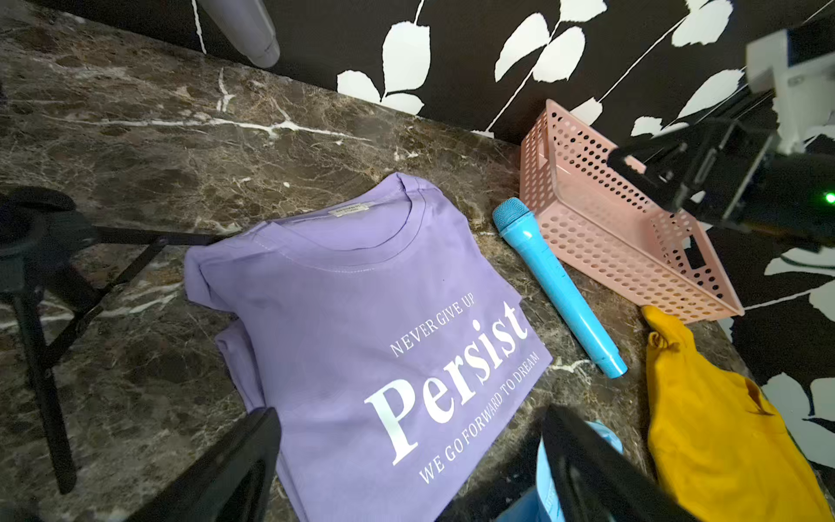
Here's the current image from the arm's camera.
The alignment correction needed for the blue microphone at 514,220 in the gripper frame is 133 mm right and 44 mm down.
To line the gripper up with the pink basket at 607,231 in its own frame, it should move 251 mm right and 56 mm down.
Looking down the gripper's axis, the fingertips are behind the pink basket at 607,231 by 281 mm.
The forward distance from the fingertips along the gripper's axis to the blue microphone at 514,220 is 287 mm.
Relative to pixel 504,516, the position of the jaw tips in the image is higher.
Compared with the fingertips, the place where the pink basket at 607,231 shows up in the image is higher.
